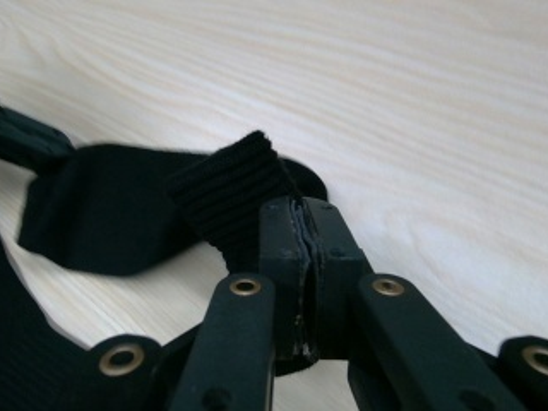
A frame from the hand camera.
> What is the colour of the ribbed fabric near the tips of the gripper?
Black
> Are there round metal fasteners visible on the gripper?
Yes, round metal fasteners are visible on the gripper.
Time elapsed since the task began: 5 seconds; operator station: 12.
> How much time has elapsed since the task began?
5 seconds
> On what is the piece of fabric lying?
On a light wood-grain surface
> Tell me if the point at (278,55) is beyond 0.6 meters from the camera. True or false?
false
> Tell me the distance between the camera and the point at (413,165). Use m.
0.201
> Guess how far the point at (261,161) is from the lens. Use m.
0.112
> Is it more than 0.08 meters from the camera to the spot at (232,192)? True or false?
true
